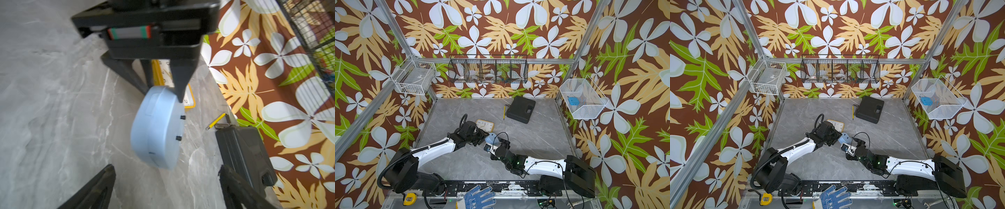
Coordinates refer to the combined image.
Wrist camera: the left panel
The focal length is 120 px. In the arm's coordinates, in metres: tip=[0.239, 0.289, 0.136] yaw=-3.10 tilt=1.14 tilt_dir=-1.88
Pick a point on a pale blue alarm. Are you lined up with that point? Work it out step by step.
Pale blue alarm: at (157, 127)
Going straight down, the gripper lands at: (117, 176)
Offset right in the image ≈ -0.009 m (measured in the arm's xy plane; from this camera angle, the point appears right of the landing spot)
Offset up in the image ≈ 0.035 m
Image right, in the arm's axes = (cos(yaw), sin(yaw)) = (cos(-3.10), sin(-3.10)) = (-0.999, -0.042)
Image up, in the arm's axes = (-sin(yaw), cos(yaw)) = (0.042, -0.999)
Move = offset right · image right + offset up · image up = -0.009 · (-0.999, -0.042) + 0.035 · (0.042, -0.999) = (0.010, -0.035) m
Target = tip + move = (0.239, 0.289) + (0.010, -0.035) = (0.249, 0.254) m
Distance to move = √(0.010² + (-0.035)²) = 0.036 m
Lined up (within 0.02 m)? 0.036 ≥ 0.02, so no
